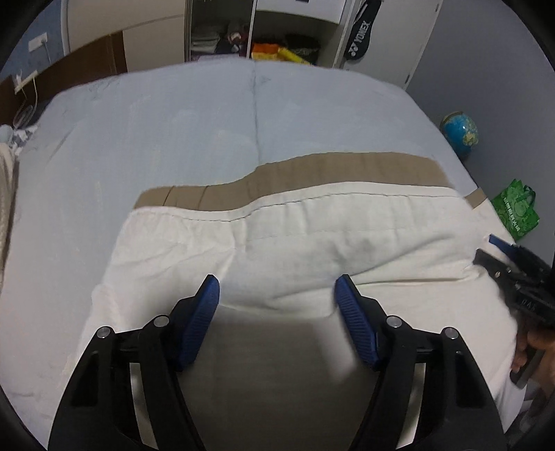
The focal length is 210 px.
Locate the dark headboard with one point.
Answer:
[86, 58]

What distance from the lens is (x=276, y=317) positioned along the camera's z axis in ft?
0.401

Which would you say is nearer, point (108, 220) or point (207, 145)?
point (108, 220)

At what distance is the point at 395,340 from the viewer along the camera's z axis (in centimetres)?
6.2

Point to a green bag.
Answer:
(517,207)

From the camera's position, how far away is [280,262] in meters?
0.139

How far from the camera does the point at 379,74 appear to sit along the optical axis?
4.747 ft

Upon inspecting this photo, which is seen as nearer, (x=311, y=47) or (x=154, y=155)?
(x=154, y=155)

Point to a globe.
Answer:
(459, 133)

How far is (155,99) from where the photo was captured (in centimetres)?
41.3

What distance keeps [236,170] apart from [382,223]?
0.235 m

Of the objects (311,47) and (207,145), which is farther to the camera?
(311,47)

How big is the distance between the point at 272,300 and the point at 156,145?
0.362 m

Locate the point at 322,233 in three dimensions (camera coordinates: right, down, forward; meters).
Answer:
(0.030, 0.004, 0.144)

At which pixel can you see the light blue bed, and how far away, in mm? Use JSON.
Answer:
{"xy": [173, 121], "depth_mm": 368}

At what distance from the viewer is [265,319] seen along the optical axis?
122 millimetres

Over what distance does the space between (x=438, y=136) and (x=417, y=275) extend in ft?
2.362

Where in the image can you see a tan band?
(347, 170)

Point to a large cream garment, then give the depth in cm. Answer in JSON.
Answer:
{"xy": [312, 236], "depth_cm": 14.4}

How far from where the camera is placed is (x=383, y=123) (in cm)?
47.5

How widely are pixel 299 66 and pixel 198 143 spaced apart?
1.730 ft

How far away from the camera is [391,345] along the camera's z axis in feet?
0.203

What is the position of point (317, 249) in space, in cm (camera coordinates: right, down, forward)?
(2.6, 1.5, 14.0)
